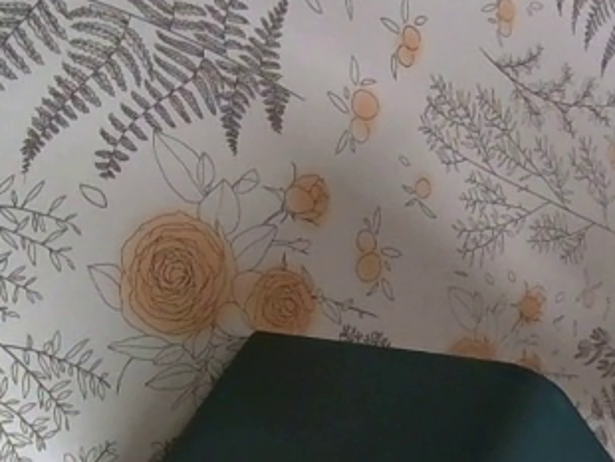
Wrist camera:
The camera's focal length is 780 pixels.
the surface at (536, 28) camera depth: 14.2 inches
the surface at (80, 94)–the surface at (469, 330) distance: 7.4 inches
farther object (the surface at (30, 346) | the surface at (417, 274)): the surface at (417, 274)
